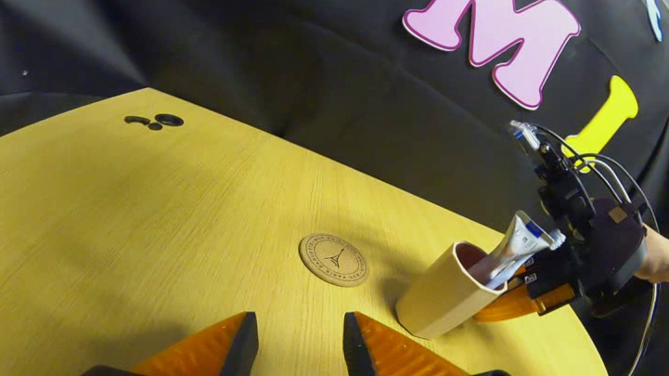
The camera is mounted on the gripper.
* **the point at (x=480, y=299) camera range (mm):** 236
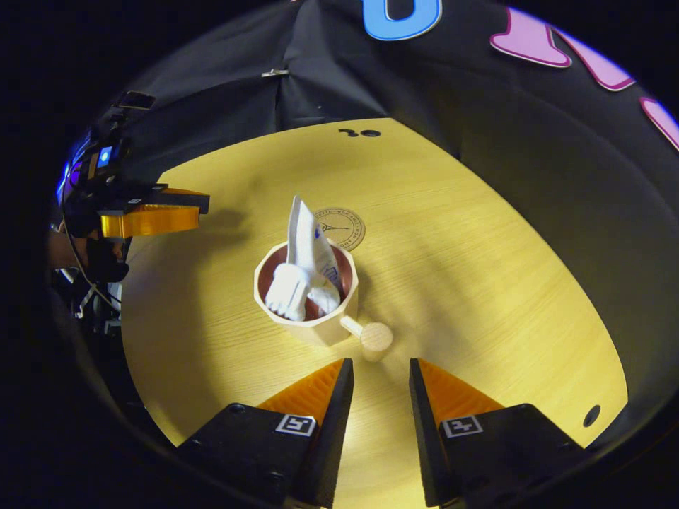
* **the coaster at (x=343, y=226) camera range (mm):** 296
